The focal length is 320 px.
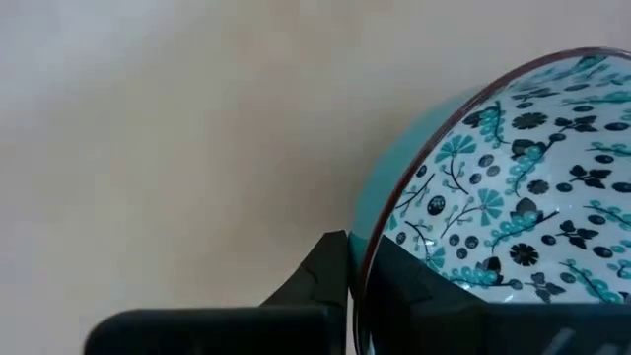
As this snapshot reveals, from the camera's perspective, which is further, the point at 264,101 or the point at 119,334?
the point at 264,101

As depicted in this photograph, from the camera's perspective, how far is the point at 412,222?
0.126 metres

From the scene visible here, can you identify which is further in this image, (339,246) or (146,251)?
(146,251)

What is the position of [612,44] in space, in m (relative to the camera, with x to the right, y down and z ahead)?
(0.132, -0.061, 0.142)

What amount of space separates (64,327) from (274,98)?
12.2 cm

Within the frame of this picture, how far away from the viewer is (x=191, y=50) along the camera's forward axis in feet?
0.370

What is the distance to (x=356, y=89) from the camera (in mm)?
126

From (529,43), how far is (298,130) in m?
0.106

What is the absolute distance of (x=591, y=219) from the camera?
5.04 inches

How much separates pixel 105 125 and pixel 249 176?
0.176ft

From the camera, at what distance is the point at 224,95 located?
11.8 cm

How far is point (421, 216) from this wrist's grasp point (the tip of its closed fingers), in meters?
0.036

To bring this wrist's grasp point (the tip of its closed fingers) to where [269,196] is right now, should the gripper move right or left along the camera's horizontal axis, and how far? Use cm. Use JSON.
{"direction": "left", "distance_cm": 3.0}

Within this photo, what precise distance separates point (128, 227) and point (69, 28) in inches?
2.80

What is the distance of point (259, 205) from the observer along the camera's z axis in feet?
0.420

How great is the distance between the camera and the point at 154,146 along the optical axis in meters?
0.117

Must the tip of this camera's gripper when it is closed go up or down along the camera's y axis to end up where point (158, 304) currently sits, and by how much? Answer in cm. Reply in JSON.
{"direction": "down", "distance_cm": 3.1}

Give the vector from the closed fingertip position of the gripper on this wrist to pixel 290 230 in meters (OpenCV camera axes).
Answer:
(-0.022, 0.001, 0.023)

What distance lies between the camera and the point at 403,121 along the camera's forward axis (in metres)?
0.132

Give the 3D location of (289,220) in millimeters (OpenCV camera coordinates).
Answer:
(-12, 16, 131)

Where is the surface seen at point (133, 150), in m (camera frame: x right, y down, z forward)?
(-0.067, -0.011, 0.116)

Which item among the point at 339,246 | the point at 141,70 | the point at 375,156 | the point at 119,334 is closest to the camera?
the point at 119,334

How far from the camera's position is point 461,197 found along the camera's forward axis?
13.1 centimetres

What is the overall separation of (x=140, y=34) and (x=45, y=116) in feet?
0.143

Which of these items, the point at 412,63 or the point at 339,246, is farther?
the point at 412,63

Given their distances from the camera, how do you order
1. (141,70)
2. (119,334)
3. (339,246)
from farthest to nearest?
(141,70) > (339,246) > (119,334)

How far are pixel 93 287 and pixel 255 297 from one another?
63mm
